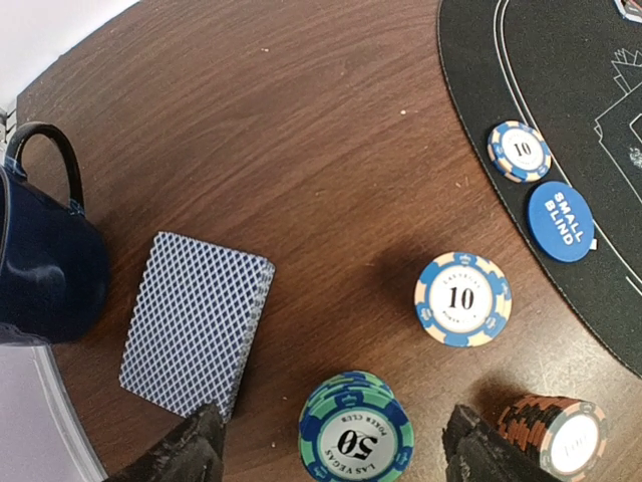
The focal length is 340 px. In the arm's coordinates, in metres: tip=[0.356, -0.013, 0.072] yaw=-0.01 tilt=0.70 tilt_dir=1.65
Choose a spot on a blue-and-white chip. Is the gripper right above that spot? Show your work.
Blue-and-white chip: at (462, 291)
Spot straight below the gripper: (337, 416)
Offset right in the picture ≈ 0.052 m
Offset up in the picture ≈ 0.047 m
Picture right, in the arm's axes = (cos(yaw), sin(yaw)) = (cos(-0.01), sin(-0.01)) = (1.000, -0.010)
Picture up, in the arm's axes = (-sin(yaw), cos(yaw)) = (0.010, 1.000)
Move = offset right × picture right + offset up × picture up = 0.052 × (1.000, -0.010) + 0.047 × (0.010, 1.000) = (0.052, 0.046) m
Goal = tip + move = (0.356, -0.013) + (0.052, 0.046) = (0.408, 0.033) m
Length of the move = √(0.052² + 0.046²) = 0.069 m
Lined up (within 0.02 m)? 0.069 ≥ 0.02, so no
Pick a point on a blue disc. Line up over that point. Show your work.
Blue disc: at (560, 218)
Spot straight below the gripper: (337, 416)
Offset right in the picture ≈ 0.125 m
Offset up in the picture ≈ 0.089 m
Picture right, in the arm's axes = (cos(yaw), sin(yaw)) = (cos(-0.01), sin(-0.01)) = (1.000, -0.010)
Picture up, in the arm's axes = (-sin(yaw), cos(yaw)) = (0.010, 1.000)
Move = offset right × picture right + offset up × picture up = 0.125 × (1.000, -0.010) + 0.089 × (0.010, 1.000) = (0.126, 0.088) m
Goal = tip + move = (0.356, -0.013) + (0.126, 0.088) = (0.482, 0.075) m
Length of the move = √(0.126² + 0.088²) = 0.154 m
Lined up to begin with (within 0.02 m)? 0.154 ≥ 0.02, so no
